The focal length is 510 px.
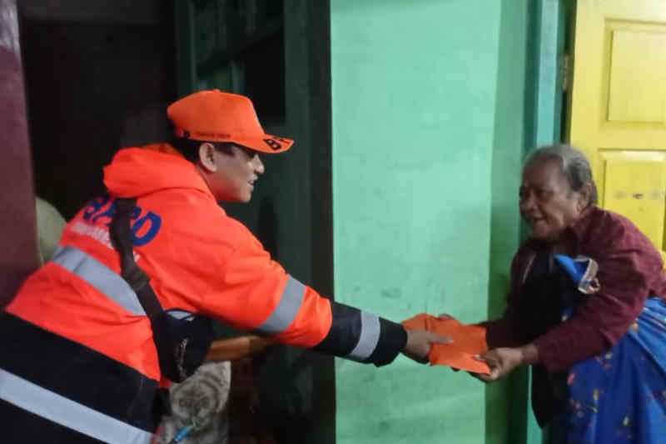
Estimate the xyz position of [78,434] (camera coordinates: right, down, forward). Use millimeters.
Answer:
(-582, 486, 1163)

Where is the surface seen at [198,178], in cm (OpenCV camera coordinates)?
(-35, -11, 131)

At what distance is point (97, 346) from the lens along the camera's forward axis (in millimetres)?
1166

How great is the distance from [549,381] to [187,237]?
1.22 meters

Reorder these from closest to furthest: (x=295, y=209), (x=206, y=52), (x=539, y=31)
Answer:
1. (x=539, y=31)
2. (x=295, y=209)
3. (x=206, y=52)

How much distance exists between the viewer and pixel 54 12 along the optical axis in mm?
4637

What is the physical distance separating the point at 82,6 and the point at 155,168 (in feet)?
14.2

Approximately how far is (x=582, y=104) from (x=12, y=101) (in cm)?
190

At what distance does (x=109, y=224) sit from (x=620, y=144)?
6.14ft

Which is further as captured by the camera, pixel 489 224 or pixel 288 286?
pixel 489 224

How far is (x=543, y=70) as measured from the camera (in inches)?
75.6

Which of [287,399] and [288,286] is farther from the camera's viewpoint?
[287,399]

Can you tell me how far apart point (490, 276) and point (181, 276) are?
127cm

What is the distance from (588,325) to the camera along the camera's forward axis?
1.42m

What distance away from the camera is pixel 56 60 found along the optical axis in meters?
4.70

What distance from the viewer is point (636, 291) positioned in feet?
4.56

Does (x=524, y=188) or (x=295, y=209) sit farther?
(x=295, y=209)

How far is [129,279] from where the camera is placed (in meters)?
1.17

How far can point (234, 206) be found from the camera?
3.33 meters

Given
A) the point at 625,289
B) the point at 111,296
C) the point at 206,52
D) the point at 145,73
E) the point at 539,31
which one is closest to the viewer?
the point at 111,296

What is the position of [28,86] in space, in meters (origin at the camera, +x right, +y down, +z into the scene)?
(-2.80, -1.25, 4.67)

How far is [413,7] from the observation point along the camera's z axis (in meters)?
1.80

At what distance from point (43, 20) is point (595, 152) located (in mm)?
4761
